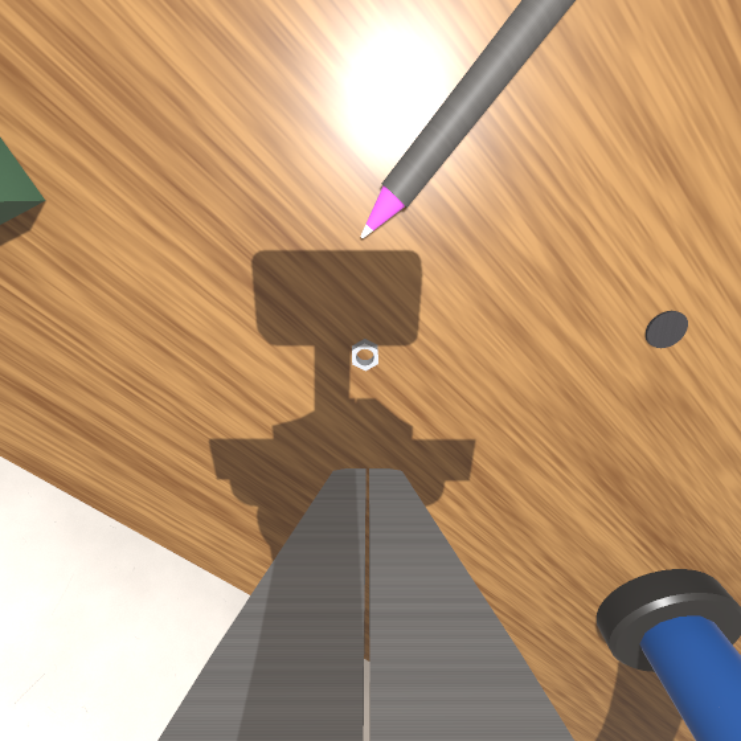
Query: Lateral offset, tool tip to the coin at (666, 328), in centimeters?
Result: Probably 14.5 cm to the right.
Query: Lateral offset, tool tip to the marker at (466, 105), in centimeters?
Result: Probably 3.5 cm to the right.
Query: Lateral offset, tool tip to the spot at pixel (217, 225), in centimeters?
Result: Probably 6.6 cm to the left.
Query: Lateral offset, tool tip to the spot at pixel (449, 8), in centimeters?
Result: Probably 2.9 cm to the right.
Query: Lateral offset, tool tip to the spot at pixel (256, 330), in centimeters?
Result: Probably 5.5 cm to the left.
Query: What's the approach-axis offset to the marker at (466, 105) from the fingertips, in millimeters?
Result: Approx. 79 mm.
